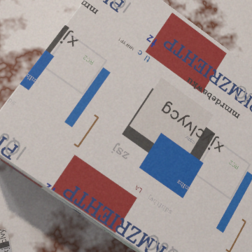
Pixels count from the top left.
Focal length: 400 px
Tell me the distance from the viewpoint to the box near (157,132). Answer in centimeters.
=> Along the camera's viewing axis, the box near (157,132) is 23.9 centimeters out.
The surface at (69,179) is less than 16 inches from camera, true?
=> Yes
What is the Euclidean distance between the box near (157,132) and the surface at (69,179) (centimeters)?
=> Going straight from the box near (157,132) to the surface at (69,179) covers 5.9 centimeters.
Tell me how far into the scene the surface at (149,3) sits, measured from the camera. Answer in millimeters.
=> The depth of the surface at (149,3) is 250 millimeters.
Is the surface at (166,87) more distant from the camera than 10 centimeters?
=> Yes
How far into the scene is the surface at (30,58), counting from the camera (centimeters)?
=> Looking through the camera, the surface at (30,58) is about 28.8 centimeters away.
